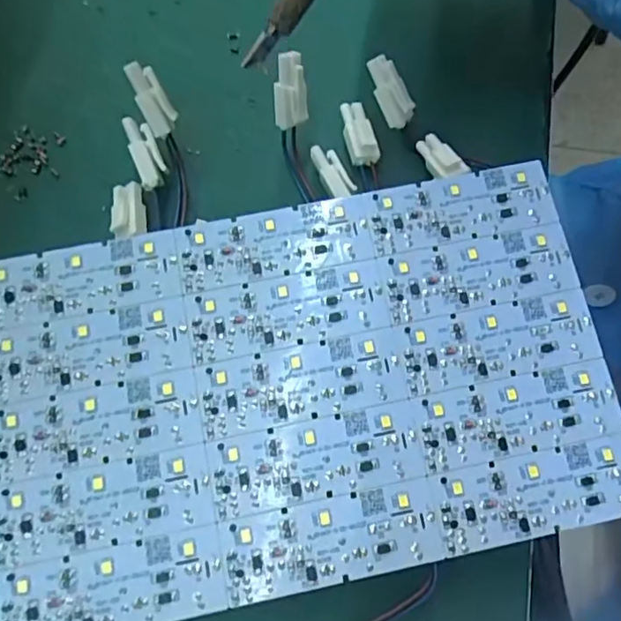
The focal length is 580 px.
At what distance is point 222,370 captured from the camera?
18.6cm

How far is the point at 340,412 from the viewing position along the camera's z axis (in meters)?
0.180

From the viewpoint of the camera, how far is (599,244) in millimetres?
376

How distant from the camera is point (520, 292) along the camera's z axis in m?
0.186

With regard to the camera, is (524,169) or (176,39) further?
(176,39)

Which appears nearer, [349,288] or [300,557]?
[300,557]

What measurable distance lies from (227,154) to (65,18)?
3.99 inches

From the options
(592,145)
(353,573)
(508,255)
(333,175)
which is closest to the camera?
(353,573)

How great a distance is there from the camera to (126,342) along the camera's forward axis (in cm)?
19.1

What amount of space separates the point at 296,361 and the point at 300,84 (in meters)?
0.100

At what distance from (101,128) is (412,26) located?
0.485ft

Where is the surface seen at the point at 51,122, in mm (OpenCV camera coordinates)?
(-102, -75, 244)

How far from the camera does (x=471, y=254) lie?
7.53 inches

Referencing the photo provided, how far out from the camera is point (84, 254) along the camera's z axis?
0.201 metres

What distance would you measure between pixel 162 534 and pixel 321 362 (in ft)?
0.227

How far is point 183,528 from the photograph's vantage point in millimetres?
174

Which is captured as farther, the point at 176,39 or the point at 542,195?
the point at 176,39

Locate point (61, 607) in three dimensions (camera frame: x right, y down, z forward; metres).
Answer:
(-0.071, 0.085, 0.171)

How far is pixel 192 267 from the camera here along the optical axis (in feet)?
0.645

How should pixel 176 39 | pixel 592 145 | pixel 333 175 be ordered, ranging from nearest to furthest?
1. pixel 333 175
2. pixel 176 39
3. pixel 592 145

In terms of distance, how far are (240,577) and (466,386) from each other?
0.088 meters

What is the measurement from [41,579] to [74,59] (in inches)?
7.99

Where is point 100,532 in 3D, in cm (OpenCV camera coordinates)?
(-6.1, 6.5, 17.6)
